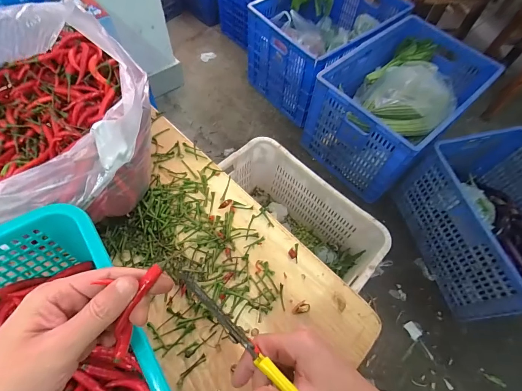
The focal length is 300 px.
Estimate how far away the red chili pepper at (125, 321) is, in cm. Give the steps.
Edge pixels: (157, 264), (115, 361)
Real span ≈ 8.4 cm
Span in pixels = √((157 − 115)² + (361 − 264)²) = 106 px
Distance from the camera = focal length × real span ÷ span in pixels = 300 × 8.4 ÷ 106 = 23.8 cm
